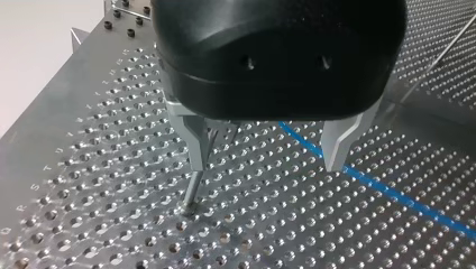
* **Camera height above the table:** 276 millimetres
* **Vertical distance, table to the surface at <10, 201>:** 0 millimetres
